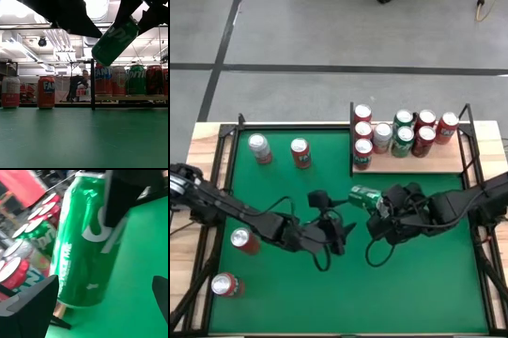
Which side would I find the green can at x=81, y=240 on relative to my fingers, left or right?
Answer: Pretty sure it's left.
Along the approach vector, what's the offset from the TCP to the green can at x=81, y=240?
Answer: Roughly 27 millimeters ahead of the tips.
